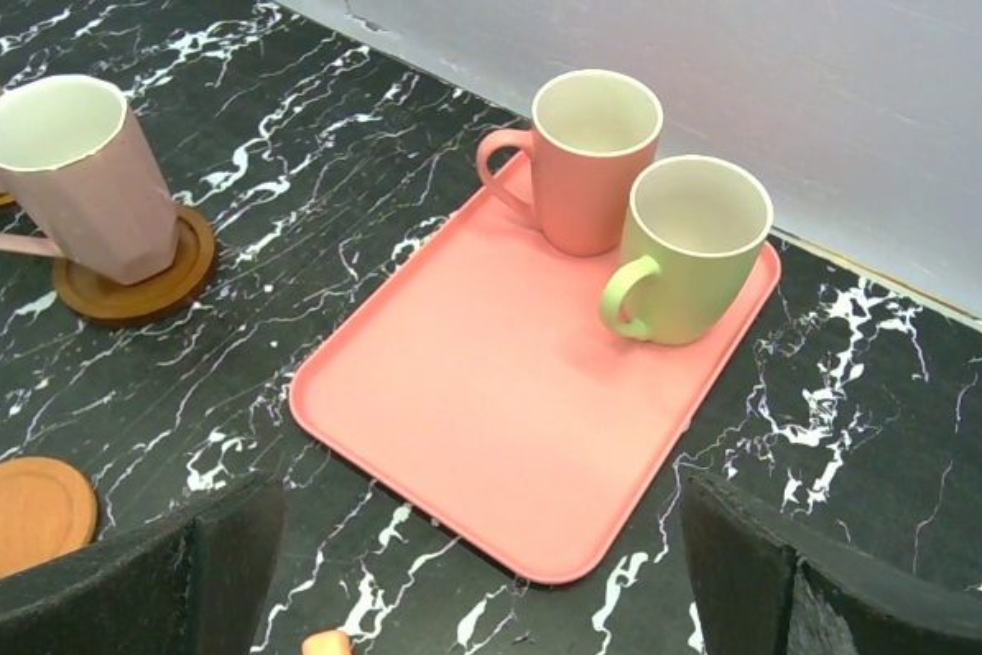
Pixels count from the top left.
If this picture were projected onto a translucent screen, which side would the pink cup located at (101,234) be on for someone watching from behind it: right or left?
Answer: Right
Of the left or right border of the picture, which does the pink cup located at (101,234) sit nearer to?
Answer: Left
